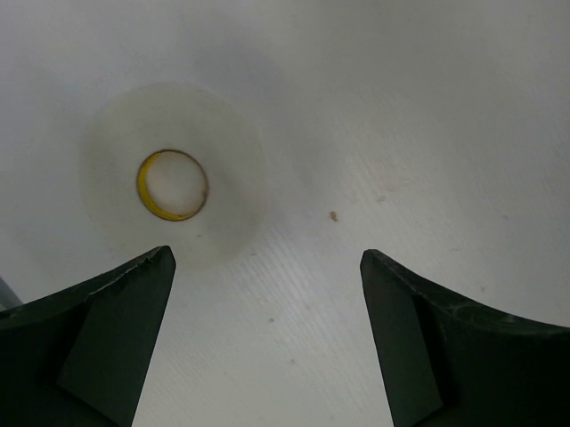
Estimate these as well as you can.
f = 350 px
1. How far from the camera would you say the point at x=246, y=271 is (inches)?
About 8.7 inches
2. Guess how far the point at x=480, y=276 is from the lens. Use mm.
About 213 millimetres
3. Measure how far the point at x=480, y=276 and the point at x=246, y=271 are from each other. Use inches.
About 5.7 inches
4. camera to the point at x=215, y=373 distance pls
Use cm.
About 24.1 centimetres
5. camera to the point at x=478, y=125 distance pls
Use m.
About 0.191 metres
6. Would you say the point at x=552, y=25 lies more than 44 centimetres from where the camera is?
No
